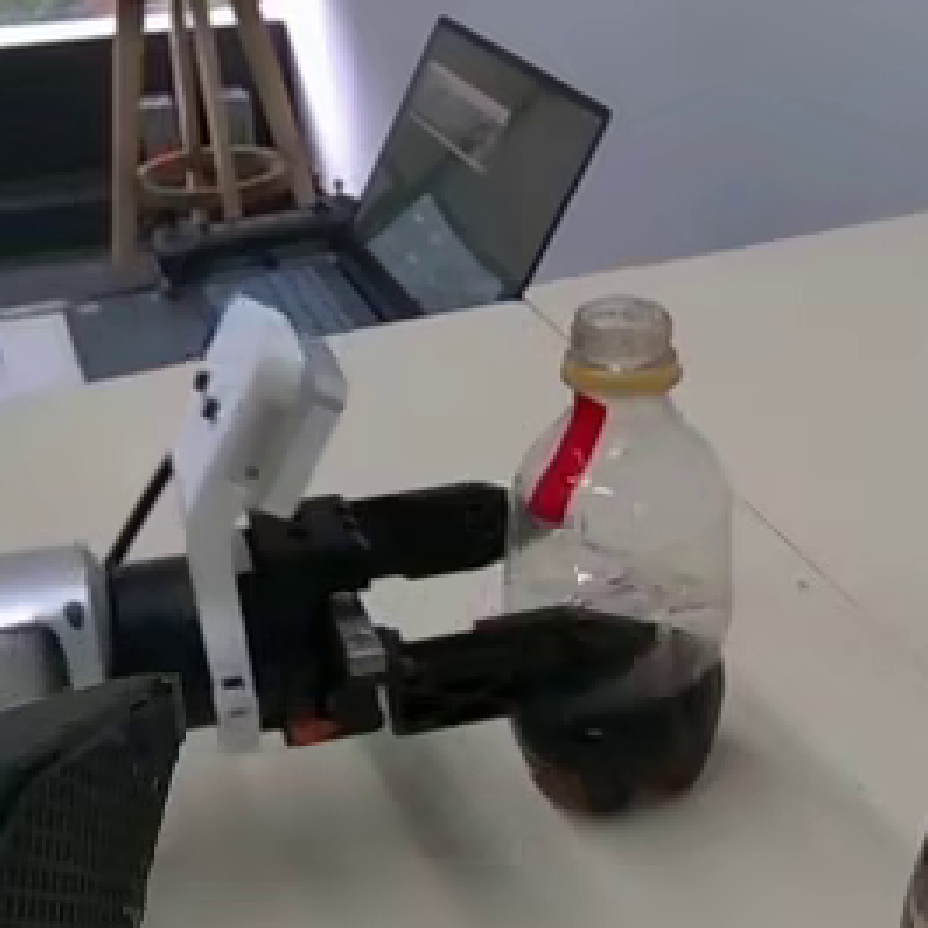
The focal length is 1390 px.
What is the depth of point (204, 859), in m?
0.43
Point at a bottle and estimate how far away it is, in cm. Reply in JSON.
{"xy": [618, 495], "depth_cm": 39.0}
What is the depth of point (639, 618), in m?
0.40
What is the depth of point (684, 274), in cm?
81.0
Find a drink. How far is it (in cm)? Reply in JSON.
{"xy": [618, 744], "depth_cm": 41.2}
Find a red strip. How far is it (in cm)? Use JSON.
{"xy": [586, 418], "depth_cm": 39.1}
